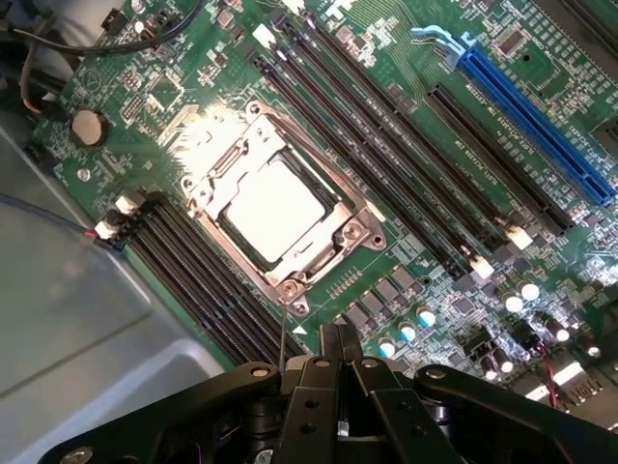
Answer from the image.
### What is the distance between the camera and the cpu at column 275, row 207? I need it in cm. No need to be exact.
20 cm

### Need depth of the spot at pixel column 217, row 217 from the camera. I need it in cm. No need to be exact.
21 cm

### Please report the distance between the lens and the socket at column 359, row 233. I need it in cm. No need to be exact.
20 cm

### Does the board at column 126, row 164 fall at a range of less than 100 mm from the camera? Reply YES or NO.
NO

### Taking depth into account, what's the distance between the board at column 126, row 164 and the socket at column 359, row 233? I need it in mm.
143 mm

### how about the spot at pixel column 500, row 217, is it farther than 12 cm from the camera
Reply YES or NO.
YES

